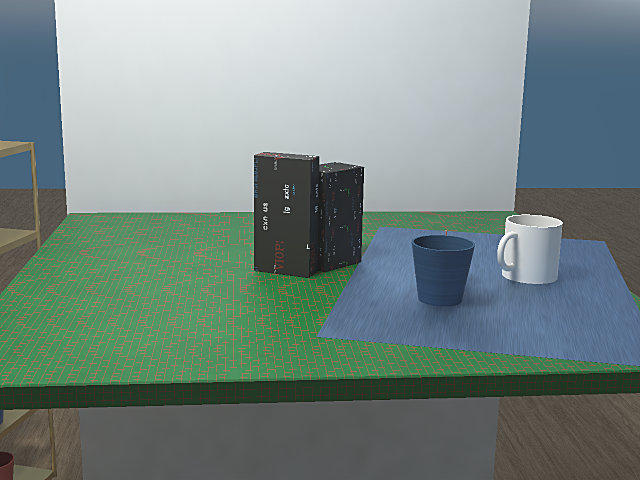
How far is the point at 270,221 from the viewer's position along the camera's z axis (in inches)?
51.60

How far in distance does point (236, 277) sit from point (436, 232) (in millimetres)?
471

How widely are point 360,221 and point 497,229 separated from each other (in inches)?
15.19

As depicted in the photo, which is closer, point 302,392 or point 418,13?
point 302,392

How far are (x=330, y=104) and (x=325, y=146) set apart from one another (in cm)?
8.8

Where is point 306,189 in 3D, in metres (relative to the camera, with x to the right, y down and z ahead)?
(-0.020, -0.077, 1.276)

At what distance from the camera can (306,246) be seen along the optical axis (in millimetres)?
1298

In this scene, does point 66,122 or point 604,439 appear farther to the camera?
point 604,439

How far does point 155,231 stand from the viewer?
158.0 cm

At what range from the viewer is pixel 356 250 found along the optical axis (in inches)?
54.54

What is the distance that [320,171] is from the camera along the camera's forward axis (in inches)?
51.53

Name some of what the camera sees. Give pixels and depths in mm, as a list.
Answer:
- mug (530, 249): 1290 mm
- box (286, 213): 1297 mm

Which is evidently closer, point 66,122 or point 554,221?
point 554,221

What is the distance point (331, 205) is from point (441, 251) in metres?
0.232

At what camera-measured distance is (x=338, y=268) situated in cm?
136.2

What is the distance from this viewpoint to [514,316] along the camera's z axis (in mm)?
1155

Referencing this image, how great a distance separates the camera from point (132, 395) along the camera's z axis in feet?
3.045

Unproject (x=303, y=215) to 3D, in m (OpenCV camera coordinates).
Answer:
(-0.025, -0.038, 1.288)
